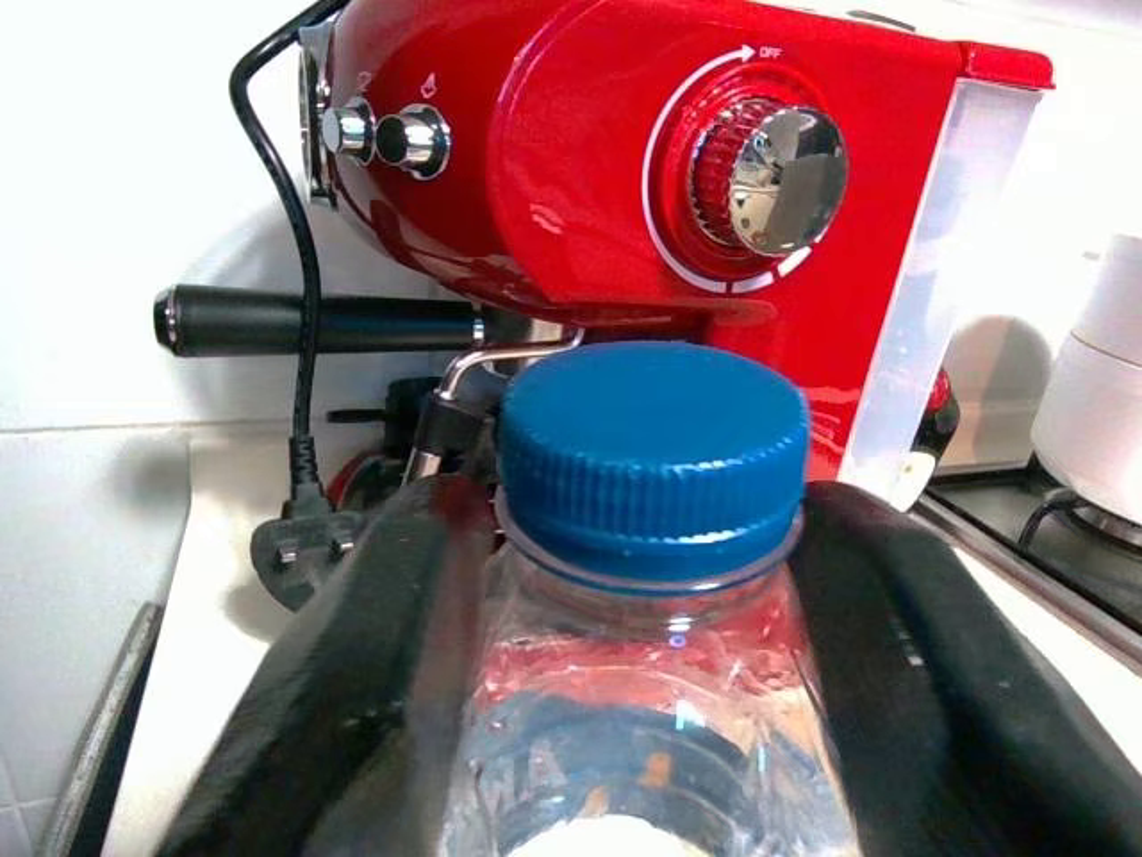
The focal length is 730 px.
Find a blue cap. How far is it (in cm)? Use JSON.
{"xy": [652, 456], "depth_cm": 6.5}
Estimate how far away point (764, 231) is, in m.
0.20
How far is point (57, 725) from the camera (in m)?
0.43
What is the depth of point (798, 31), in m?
0.20
